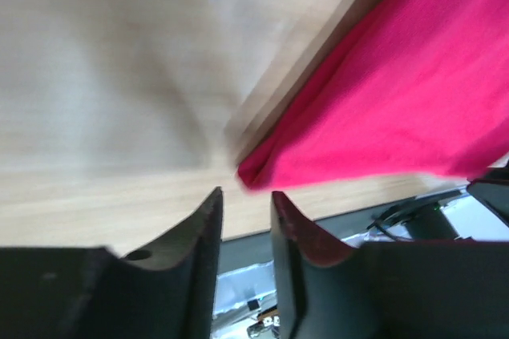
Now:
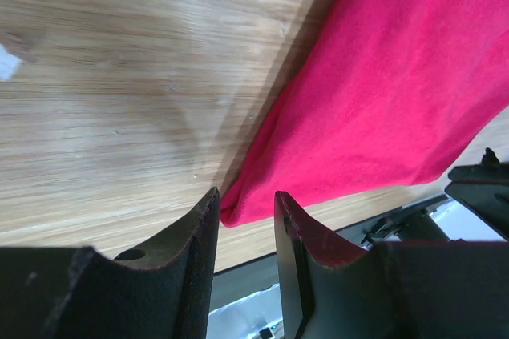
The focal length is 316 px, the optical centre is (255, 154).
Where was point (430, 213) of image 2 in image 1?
[441, 207]
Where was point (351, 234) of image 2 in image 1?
[359, 218]
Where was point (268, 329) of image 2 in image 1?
[255, 301]
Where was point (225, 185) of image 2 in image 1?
[254, 141]
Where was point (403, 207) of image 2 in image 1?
[417, 198]
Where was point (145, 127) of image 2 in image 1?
[178, 46]
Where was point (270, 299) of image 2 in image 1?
[265, 273]
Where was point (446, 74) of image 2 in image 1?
out of view
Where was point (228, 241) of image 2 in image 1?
[240, 209]
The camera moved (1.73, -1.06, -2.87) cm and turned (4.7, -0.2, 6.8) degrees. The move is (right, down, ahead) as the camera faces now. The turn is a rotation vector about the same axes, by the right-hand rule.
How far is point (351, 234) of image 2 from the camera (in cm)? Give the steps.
Match in image 1: (359, 218)
Lens distortion: small
Without the rotation = (359, 218) rotated by (-4.7, 0.2, -6.8) degrees = (371, 232)
Shift in x = 371 − 351 = 20 px
Pixels from centre = 371 − 255 = 116 px
Depth = (focal length × move right − pixels from centre × move ahead) ÷ shift = (316 × 1.73 − 116 × (-2.87)) ÷ 20 = (546.68 − (-332.92)) ÷ 20 = 879.6 ÷ 20 = 44.0 cm
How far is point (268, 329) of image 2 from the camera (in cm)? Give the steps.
Match in image 1: (255, 301)
Lens distortion: small
Without the rotation = (255, 301) rotated by (-4.7, 0.2, -6.8) degrees = (276, 333)
Shift in x = 276 − 268 = 8 px, too small to triangulate
Estimated depth ≈ 77.9 cm
